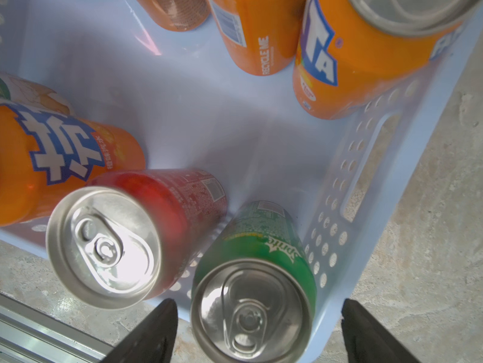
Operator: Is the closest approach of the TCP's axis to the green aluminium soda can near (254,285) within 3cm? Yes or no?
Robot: yes
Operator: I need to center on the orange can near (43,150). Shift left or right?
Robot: left
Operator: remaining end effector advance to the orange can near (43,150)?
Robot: 0.045m
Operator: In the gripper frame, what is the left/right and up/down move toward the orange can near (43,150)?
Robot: left by 0.118m / up by 0.058m
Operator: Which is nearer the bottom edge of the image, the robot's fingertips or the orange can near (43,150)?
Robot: the robot's fingertips
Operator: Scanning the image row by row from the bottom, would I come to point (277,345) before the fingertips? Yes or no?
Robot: yes
